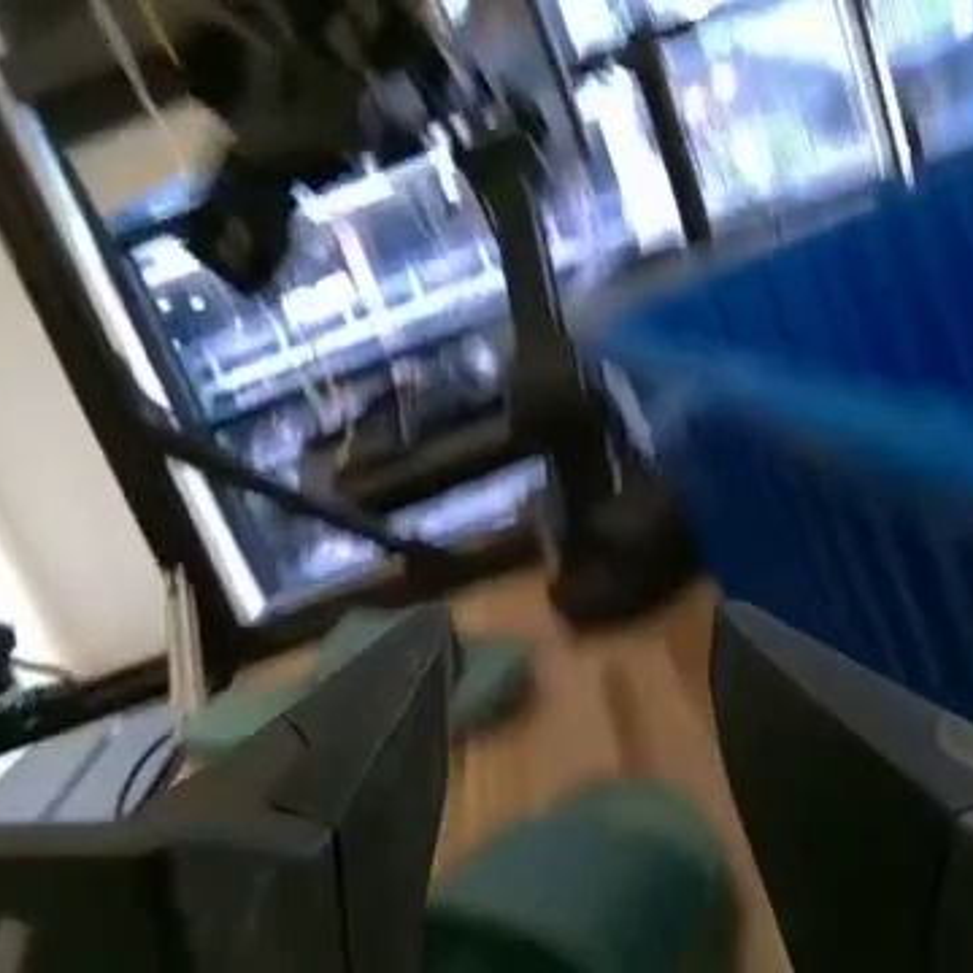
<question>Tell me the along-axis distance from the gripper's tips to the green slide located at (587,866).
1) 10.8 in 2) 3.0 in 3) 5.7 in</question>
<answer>3</answer>
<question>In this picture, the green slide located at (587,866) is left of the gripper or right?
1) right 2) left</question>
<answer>1</answer>
